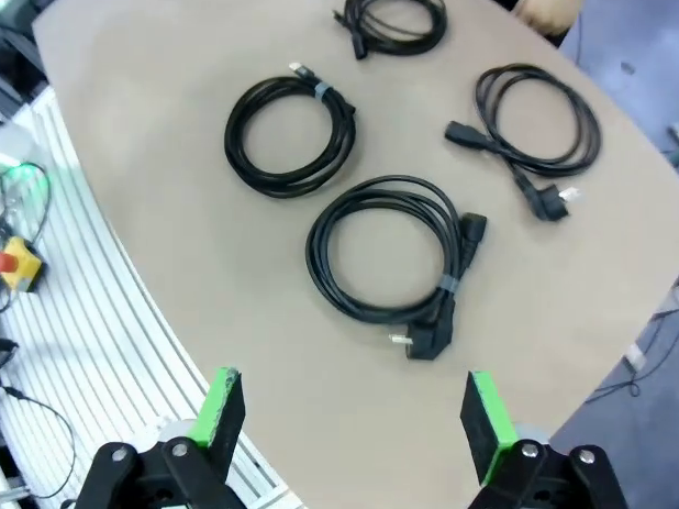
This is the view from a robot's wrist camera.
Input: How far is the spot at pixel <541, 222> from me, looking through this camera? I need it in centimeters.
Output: roughly 38.3 cm
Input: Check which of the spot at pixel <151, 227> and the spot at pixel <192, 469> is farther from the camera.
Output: the spot at pixel <151, 227>
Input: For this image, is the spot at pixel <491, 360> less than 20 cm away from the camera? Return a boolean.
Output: false
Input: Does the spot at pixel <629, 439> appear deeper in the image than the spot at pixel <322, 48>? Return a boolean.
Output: true
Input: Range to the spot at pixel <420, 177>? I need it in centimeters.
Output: roughly 40.9 cm
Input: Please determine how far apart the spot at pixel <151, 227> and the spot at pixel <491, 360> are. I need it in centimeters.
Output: roughly 40.2 cm
